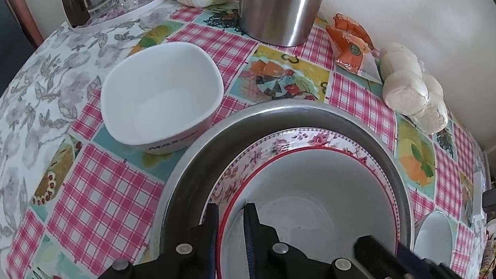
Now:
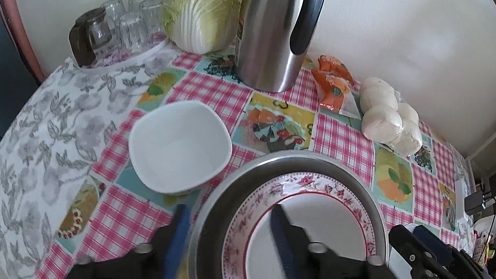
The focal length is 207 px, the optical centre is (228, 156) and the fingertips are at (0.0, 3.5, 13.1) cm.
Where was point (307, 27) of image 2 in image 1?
out of view
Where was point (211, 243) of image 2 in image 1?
[185, 214]
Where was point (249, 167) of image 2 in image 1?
[245, 115]
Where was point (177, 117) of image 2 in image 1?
[164, 62]
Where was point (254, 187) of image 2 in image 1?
[249, 142]
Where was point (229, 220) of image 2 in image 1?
[212, 184]
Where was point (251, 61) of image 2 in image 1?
[257, 9]
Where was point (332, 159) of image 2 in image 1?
[352, 117]
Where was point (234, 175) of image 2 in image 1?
[223, 124]
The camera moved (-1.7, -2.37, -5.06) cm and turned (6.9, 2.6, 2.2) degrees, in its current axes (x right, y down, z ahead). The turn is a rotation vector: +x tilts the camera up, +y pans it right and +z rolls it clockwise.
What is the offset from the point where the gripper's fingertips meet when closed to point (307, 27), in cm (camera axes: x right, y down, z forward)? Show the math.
In image 1: out of view, so can't triangulate
Depth by eye: about 19.4 cm
Right of the camera: about 9.2 cm
Down from the camera: about -15.0 cm
Offset = (right, down, depth) - fingertips = (9.2, -15.0, 19.4) - (0.0, 3.5, 13.1) = (9.2, -18.5, 6.3) cm
Between the fingers? no
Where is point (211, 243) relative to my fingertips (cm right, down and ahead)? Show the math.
In image 1: (185, 214)
Lens distortion: small
With the camera's turn undone = (185, 214) rotated by (-6.9, -2.6, -2.2) degrees = (176, 245)
Shift in x = 176 - 211 = -35 px
Pixels from centre = 176 - 228 = -52 px
Depth = (focal length * move right - pixels from centre * move ahead) / shift = (207 * (-1.7) - (-52) * (-5.06)) / (-35) = (-351.9 - 263.12) / (-35) = -615.02 / (-35) = 17.6 cm
Right of the camera: about -1.5 cm
Down from the camera: about 7.9 cm
Offset = (right, down, depth) - fingertips = (-1.5, 7.9, 17.6) - (0.0, 3.5, 13.1) = (-1.5, 4.4, 4.5) cm
Between the fingers? no
